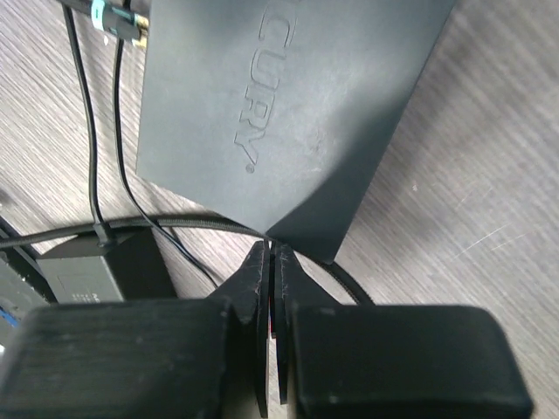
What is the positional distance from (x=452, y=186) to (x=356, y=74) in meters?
0.06

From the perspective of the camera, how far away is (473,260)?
0.15 meters

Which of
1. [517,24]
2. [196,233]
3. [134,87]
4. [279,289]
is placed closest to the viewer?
[279,289]

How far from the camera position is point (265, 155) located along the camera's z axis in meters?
0.13

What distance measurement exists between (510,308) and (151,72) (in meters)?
0.18

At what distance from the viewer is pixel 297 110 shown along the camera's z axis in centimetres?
12.2

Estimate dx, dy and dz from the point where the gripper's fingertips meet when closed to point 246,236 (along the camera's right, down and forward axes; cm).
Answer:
(-1.5, -0.3, 3.3)

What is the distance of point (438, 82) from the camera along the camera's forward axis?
0.413 ft

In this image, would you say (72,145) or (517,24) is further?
(72,145)

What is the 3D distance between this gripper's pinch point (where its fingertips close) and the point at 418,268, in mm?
68

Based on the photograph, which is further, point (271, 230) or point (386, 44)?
point (271, 230)

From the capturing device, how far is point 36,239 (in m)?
0.22

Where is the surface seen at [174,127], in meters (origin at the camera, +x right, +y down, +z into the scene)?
(-0.044, -0.034, 0.141)

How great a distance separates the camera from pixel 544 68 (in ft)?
0.38

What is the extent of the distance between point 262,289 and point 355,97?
0.229 ft

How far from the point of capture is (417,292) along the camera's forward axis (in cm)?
16.3

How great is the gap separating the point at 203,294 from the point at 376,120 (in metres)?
0.15

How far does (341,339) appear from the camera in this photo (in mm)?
32

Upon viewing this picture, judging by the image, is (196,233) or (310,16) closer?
(310,16)

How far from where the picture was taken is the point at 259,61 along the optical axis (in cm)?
12.0

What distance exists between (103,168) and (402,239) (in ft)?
0.55

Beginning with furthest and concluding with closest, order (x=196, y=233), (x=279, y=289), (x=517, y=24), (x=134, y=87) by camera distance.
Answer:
(x=196, y=233) > (x=134, y=87) > (x=517, y=24) > (x=279, y=289)

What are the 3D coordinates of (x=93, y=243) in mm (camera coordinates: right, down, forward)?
(-108, 19, 195)

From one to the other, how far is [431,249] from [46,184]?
0.758 ft

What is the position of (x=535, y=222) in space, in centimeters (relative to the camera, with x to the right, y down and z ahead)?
(10.1, 0.5, 13.4)

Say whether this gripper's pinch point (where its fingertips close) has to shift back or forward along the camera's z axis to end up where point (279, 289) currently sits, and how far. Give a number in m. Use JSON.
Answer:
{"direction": "back", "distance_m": 0.058}

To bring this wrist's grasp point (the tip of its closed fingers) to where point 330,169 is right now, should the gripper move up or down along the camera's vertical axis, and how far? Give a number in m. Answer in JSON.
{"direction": "up", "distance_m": 0.033}
